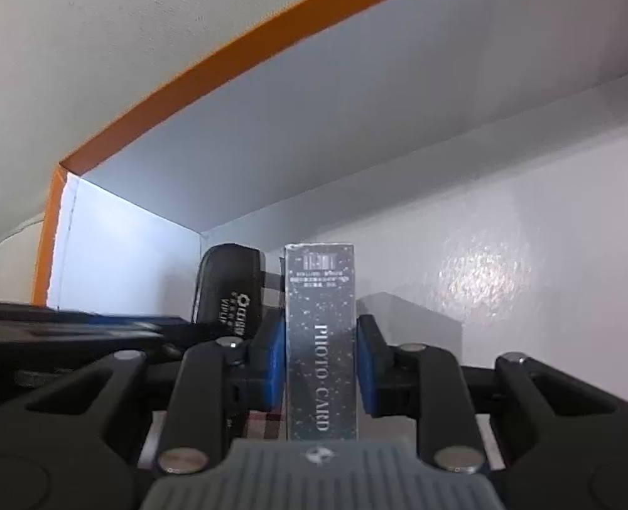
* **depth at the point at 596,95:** 20 centimeters.
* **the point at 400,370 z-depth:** 10 centimeters.
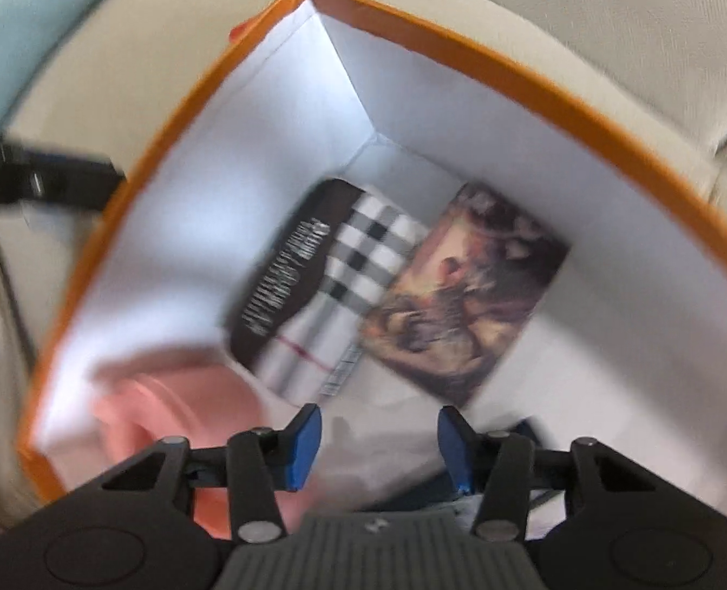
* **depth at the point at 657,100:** 15 centimeters.
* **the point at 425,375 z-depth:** 16 centimeters.
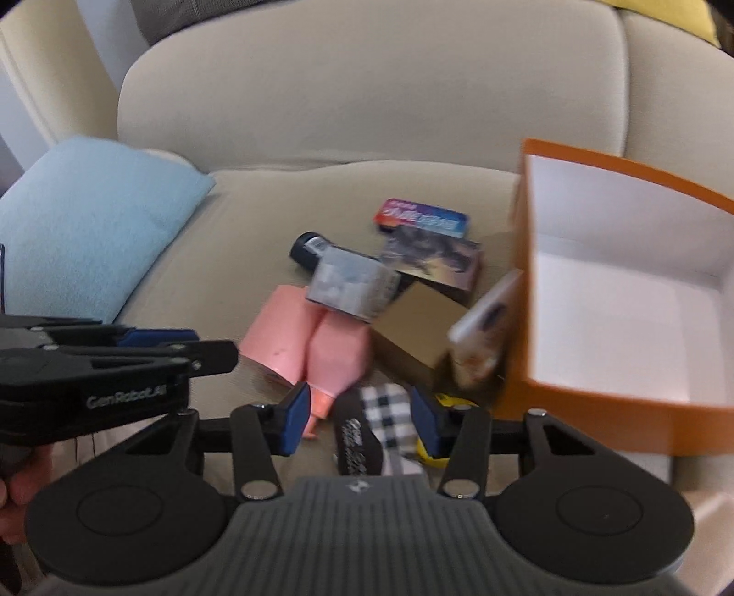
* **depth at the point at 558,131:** 35 centimeters.
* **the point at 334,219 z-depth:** 41 centimeters.
